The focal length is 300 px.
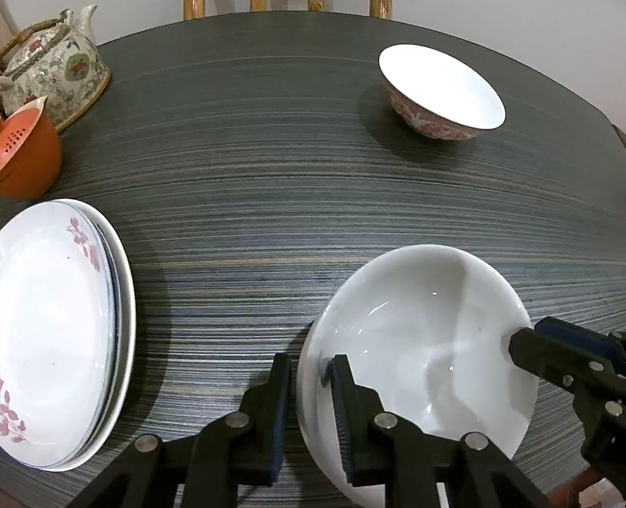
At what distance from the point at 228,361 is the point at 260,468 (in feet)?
0.34

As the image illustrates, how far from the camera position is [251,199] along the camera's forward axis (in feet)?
0.65

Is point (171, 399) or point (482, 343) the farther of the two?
point (171, 399)

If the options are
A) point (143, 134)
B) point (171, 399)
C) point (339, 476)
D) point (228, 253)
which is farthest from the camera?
point (143, 134)

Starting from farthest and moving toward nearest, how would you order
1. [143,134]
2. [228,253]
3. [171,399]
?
[143,134] → [228,253] → [171,399]

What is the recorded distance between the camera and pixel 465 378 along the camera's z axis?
12.7 cm

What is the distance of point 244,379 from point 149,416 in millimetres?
66

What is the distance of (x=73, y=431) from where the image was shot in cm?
11.1

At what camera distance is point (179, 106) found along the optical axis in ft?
0.76

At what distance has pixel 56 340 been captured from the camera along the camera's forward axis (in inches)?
5.42

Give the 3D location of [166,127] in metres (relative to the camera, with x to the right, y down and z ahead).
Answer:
(-0.125, -0.112, 0.219)

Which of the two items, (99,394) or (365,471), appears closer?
(365,471)

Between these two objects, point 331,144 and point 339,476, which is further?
point 331,144

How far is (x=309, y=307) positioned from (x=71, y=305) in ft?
0.53

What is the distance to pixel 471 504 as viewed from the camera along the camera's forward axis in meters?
0.04

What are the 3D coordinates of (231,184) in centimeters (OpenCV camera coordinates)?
(-5.7, -5.0, 20.0)

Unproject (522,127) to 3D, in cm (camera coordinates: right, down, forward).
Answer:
(25.0, -15.8, 26.9)

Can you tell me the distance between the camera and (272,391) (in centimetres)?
8.8

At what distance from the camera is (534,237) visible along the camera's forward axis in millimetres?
210

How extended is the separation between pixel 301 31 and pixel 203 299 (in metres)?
0.33

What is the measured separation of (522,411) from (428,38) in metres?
0.45

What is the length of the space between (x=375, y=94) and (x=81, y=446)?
345 millimetres

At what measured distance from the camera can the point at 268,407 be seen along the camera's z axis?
81 mm
